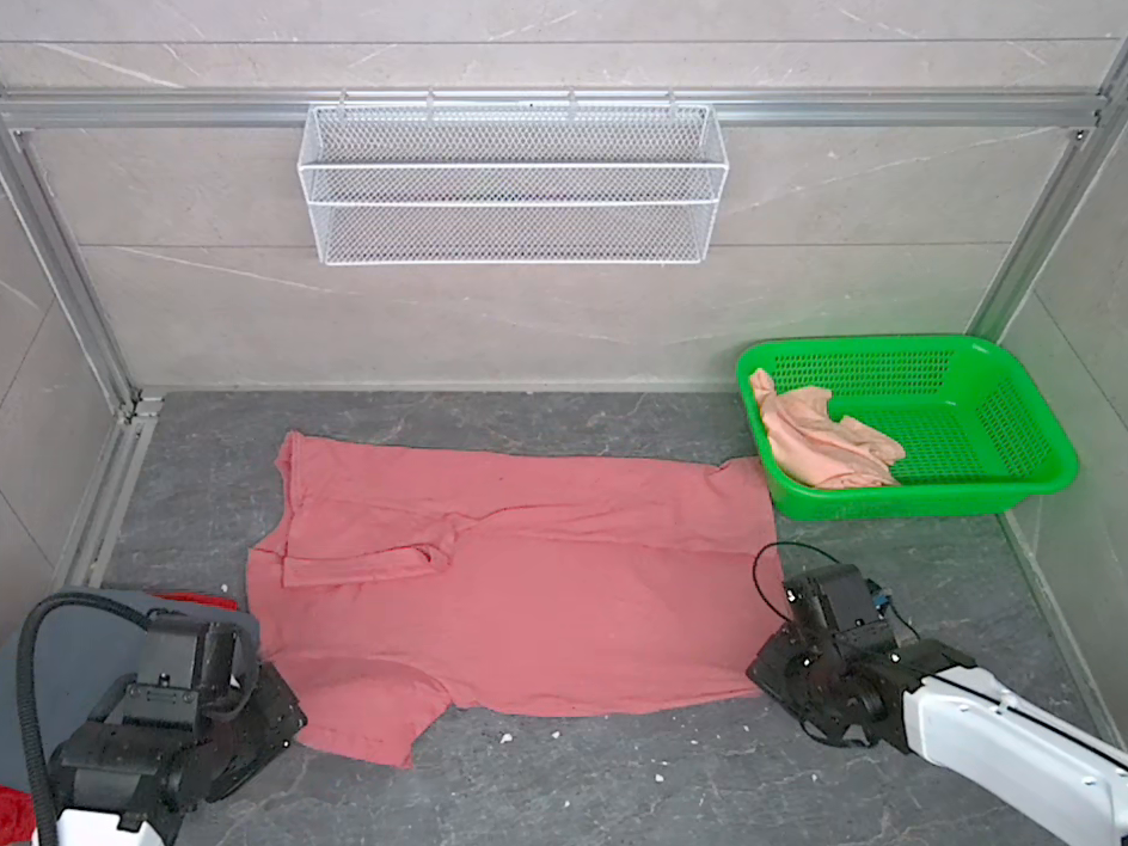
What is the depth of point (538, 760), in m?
0.897
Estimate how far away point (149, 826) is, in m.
0.506
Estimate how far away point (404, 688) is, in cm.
93.0
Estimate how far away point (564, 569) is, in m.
1.049
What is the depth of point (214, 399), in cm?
122.0
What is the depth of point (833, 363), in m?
1.173
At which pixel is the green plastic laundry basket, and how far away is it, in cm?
(844, 429), 113.3 cm
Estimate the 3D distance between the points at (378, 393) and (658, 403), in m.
0.395
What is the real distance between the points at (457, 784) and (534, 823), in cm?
8.7
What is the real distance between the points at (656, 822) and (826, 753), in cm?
19.8
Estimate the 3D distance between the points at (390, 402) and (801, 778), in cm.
69.9
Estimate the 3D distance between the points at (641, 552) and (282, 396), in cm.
54.7
